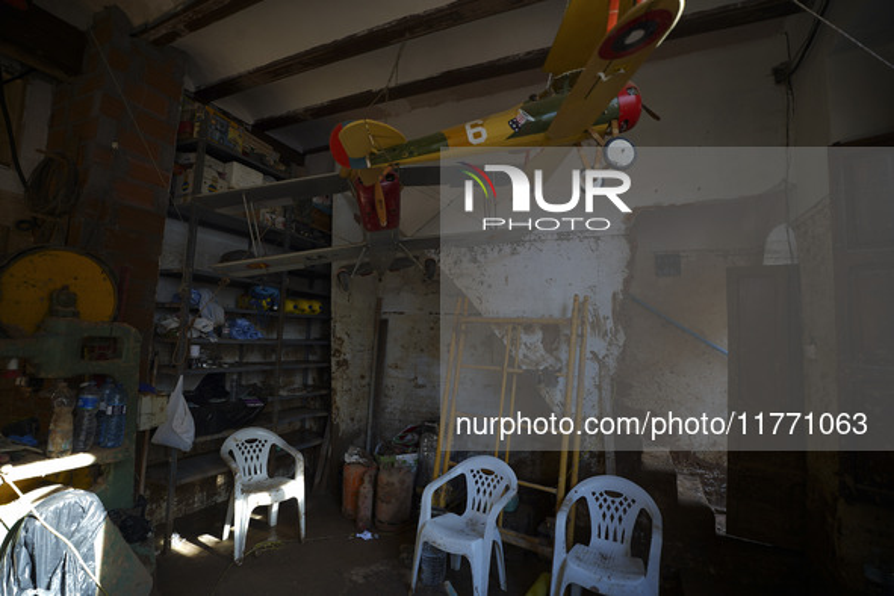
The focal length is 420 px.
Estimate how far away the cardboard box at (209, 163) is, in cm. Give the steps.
Endpoints: (175, 165), (225, 163)
Real span ≈ 38.7 cm
Apparent span = sqrt((225 - 175)^2 + (165 - 163)^2) = 50 px
Depth = focal length * real span / apparent span = 420 * 38.7 / 50 = 325.1 cm
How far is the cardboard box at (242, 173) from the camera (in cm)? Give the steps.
Endpoints: (225, 175), (264, 175)
Real span ≈ 31.6 cm
Apparent span = 264 - 225 = 39 px
Depth = focal length * real span / apparent span = 420 * 31.6 / 39 = 340.3 cm
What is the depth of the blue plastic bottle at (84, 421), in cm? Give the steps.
Endpoints: (89, 381), (82, 452)
Real span ≈ 28.0 cm
Apparent span = sqrt((89 - 82)^2 + (452 - 381)^2) = 71 px
Depth = focal length * real span / apparent span = 420 * 28.0 / 71 = 165.6 cm
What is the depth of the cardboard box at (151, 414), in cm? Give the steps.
Endpoints: (150, 393), (150, 430)
Real span ≈ 17.1 cm
Apparent span = 430 - 393 = 37 px
Depth = focal length * real span / apparent span = 420 * 17.1 / 37 = 194.1 cm
